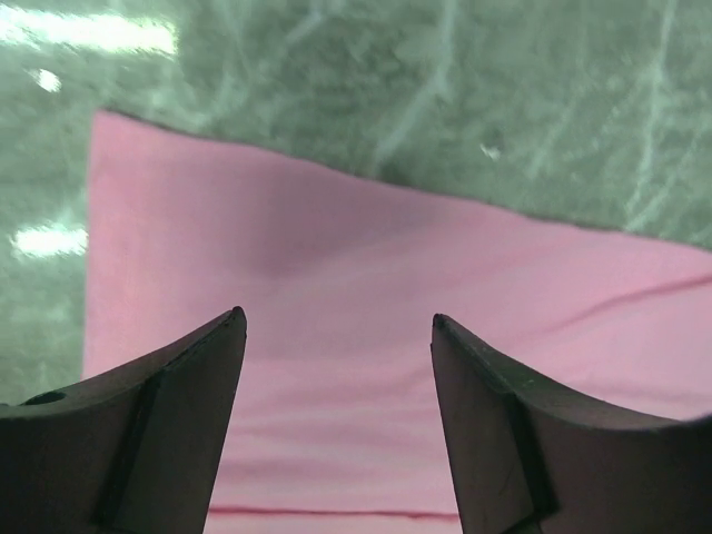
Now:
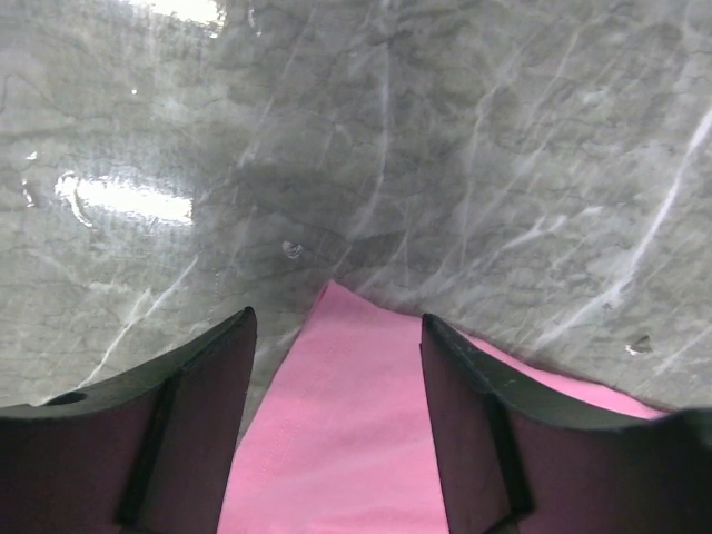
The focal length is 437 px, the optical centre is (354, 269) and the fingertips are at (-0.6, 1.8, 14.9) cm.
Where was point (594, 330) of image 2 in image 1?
[437, 133]
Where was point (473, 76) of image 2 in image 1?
out of view
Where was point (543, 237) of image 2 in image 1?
[328, 22]
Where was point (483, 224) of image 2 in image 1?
[252, 16]
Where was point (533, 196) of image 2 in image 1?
out of view
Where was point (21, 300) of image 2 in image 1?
out of view
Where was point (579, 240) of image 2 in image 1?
[371, 20]
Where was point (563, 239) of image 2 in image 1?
[352, 21]
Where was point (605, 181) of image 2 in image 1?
out of view
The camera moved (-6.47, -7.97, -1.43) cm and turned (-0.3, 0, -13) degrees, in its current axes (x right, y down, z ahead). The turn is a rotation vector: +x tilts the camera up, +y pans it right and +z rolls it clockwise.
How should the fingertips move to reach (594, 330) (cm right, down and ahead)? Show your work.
Same point in image 1: (437, 133)
Lens distortion: small
Without the rotation = (437, 133) rotated by (0.3, 0, 13) degrees = (466, 153)
Parallax in y = 153 - 330 = -177 px
Pixels from centre = 153 - 269 = -116 px
Depth = (focal length * move down - pixels from centre * move ahead) / parallax = (437 * (-7.97) - (-116) * (-1.43)) / (-177) = (-3482.89 - 165.88) / (-177) = -3648.77 / (-177) = 20.6 cm
Right of the camera = (x - centre x) * depth / focal length = (594 - 354) * 20.6 / 437 = 11.3 cm
Down from the camera = (y - centre y) * depth / focal length = (330 - 269) * 20.6 / 437 = 2.9 cm
From the fingertips = (right, down, depth) - fingertips = (11.3, 2.9, 20.6) - (-0.6, 1.8, 14.9) = (11.9, 1.1, 5.7) cm
Is that point where the fingertips would close? no
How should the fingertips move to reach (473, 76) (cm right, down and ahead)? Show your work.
Same point in image 1: out of view, so can't triangulate
Depth: about 14.1 cm
Right of the camera = (x - centre x) * depth / focal length = (473 - 354) * 14.1 / 437 = 3.8 cm
Down from the camera = (y - centre y) * depth / focal length = (76 - 269) * 14.1 / 437 = -6.2 cm
From the fingertips = (right, down, depth) - fingertips = (3.8, -6.2, 14.1) - (-0.6, 1.8, 14.9) = (4.4, -8.0, -0.8) cm
Is that point where the fingertips would close? no
